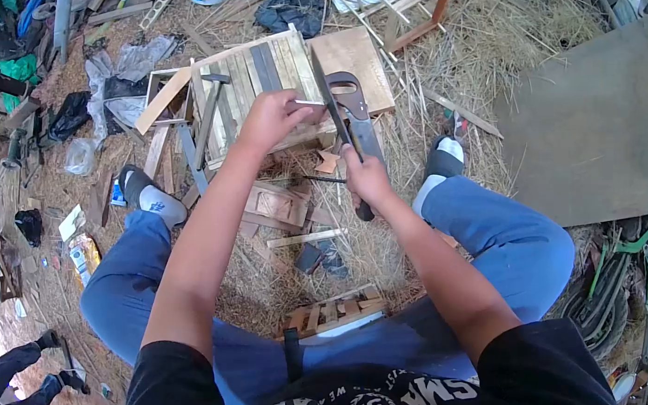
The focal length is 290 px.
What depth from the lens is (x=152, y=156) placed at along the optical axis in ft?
2.705

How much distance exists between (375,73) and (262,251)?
612mm

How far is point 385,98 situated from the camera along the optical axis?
74.9cm

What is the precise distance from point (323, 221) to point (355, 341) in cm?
40.7

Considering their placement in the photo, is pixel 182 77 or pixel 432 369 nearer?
pixel 432 369

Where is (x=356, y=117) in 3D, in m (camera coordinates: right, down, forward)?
(0.088, -0.227, 0.744)

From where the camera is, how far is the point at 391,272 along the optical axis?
0.813m

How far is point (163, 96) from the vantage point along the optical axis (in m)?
0.745

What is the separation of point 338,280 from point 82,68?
1292 millimetres

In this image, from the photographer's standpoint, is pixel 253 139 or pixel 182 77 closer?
pixel 253 139

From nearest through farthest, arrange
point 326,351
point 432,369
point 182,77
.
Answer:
point 432,369
point 326,351
point 182,77

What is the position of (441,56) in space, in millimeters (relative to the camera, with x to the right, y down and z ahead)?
(383, -468, 783)

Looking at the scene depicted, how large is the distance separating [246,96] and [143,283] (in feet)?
1.453

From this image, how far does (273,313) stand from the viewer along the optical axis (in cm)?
82.0

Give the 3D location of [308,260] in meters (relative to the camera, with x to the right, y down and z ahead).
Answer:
(-0.043, 0.162, 0.790)

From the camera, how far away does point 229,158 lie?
0.412 meters

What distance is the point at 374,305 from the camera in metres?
0.602

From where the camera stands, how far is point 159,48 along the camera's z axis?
799 millimetres

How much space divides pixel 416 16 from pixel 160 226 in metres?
0.978

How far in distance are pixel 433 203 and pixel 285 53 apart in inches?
20.58

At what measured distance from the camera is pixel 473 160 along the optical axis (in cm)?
80.5

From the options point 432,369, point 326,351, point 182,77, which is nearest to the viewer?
point 432,369
